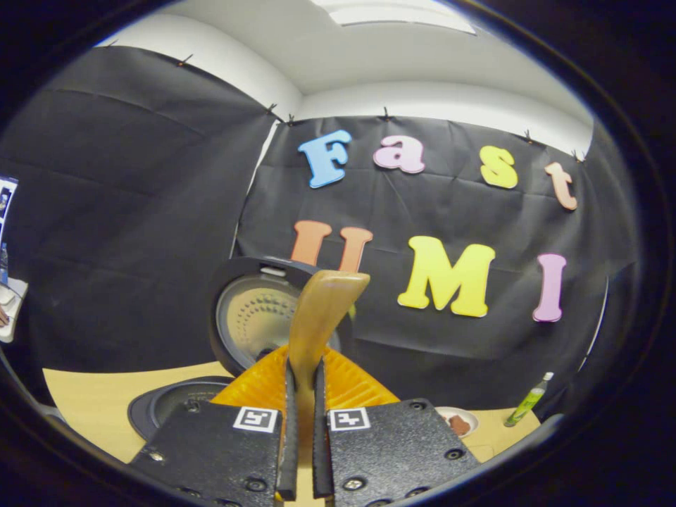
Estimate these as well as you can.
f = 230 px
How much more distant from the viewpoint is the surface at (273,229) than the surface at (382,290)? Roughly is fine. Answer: around 123 mm
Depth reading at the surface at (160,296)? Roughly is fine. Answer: around 650 mm
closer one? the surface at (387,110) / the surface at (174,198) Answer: the surface at (174,198)
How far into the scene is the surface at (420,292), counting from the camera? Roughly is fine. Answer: around 777 mm
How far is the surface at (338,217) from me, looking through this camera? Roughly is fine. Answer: around 910 mm
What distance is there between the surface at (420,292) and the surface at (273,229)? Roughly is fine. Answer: around 649 mm
